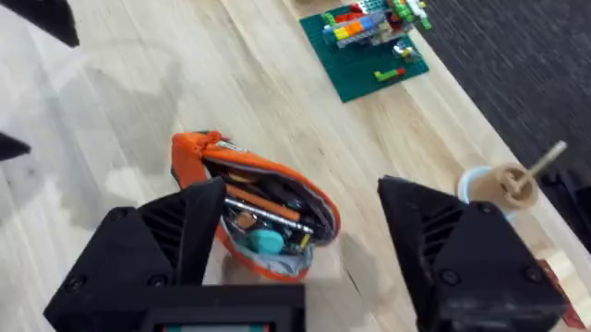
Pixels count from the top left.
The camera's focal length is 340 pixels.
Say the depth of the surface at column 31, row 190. The surface at column 31, row 190 sits about 42 centimetres away.
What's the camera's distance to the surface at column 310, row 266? It's about 43 centimetres away.
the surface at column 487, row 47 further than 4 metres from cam No.
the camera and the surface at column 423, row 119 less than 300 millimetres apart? No.
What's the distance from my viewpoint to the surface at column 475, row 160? That's 50 centimetres.
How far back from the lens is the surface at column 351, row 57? The depth is 53 centimetres.
